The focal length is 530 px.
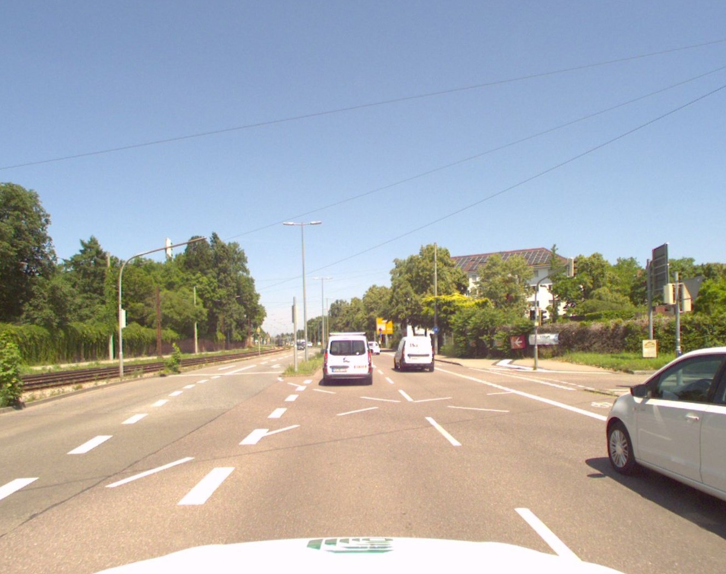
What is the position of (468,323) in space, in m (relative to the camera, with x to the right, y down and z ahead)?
(8.53, 3.08, 43.99)

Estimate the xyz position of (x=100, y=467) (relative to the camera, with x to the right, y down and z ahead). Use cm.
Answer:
(-331, 225, 636)

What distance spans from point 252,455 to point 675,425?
16.2ft

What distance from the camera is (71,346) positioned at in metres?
42.7

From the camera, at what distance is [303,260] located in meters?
32.4

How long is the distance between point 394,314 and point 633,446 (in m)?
72.5

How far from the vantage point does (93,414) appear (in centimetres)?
1177

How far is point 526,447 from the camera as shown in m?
7.32

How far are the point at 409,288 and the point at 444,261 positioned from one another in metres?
7.41

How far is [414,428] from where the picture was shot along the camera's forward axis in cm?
900

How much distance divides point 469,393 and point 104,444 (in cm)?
994

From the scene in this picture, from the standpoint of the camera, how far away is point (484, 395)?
1444 centimetres

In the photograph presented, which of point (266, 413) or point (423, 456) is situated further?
point (266, 413)

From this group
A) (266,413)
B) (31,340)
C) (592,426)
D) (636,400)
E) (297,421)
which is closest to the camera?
(636,400)

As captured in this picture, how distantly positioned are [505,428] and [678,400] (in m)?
4.15

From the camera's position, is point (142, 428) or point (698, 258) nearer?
point (142, 428)

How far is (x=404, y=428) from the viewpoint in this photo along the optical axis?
29.4 feet

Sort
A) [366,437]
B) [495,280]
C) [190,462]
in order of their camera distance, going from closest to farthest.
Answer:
[190,462] → [366,437] → [495,280]

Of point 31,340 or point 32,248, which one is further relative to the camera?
point 32,248

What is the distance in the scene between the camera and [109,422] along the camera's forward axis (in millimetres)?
10242

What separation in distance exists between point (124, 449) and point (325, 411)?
4723 millimetres

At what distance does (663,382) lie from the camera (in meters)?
5.23

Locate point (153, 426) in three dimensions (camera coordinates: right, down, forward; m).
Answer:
(-4.06, 2.65, 9.84)
